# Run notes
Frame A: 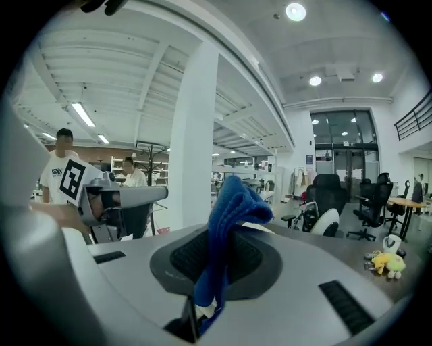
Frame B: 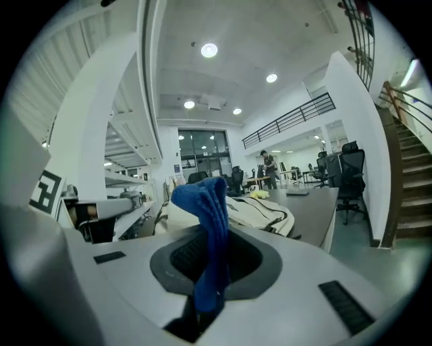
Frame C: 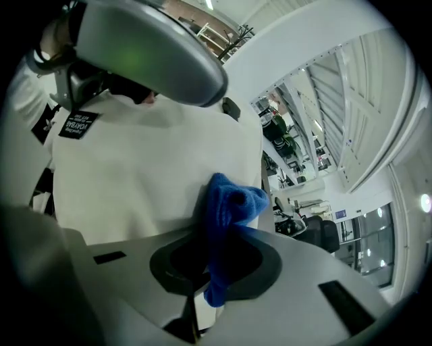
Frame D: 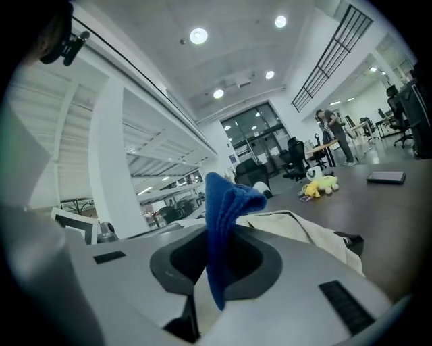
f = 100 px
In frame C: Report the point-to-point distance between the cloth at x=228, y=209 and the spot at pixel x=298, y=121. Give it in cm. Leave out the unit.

139.7

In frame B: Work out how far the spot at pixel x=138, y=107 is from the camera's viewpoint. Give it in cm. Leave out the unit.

129.0

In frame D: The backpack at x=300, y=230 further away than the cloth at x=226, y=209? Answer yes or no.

yes

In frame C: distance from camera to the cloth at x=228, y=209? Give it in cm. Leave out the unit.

9.0

